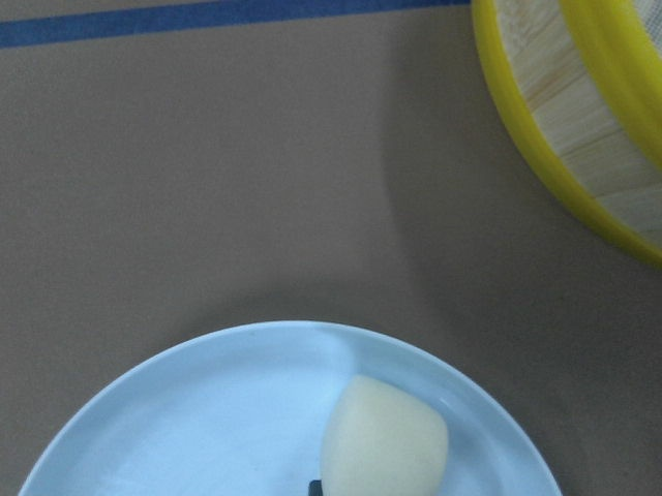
- What's the z-distance of the bun @ 385,438 from the camera? Roughly is fine. Write numbers in words.
- five inches
- How far does the bun @ 385,438 sit from the spot at pixel 10,245? Roughly is fine. Write numbers in words.
- six inches
- Depth to the plate @ 208,412, please. Roughly is fine. Write numbers in words.
- six inches
- distance from the plate @ 208,412 to the spot at pixel 340,374? Roughly is fine. Write numbers in words.
- two inches
- Check whether the distance from the camera to the spot at pixel 116,180 exceeds 10 inches.
- no
- How far does the spot at pixel 58,174 lie from the point of view of this shot? Roughly is fine. Write numbers in words.
- seven inches
